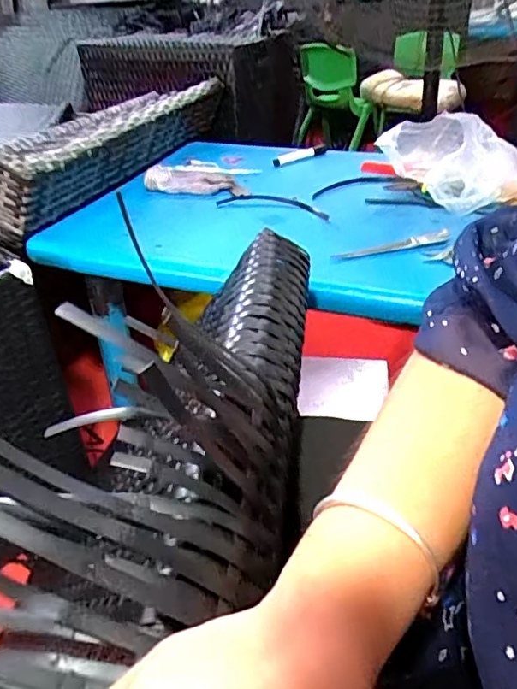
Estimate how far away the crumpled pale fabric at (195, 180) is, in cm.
103.1
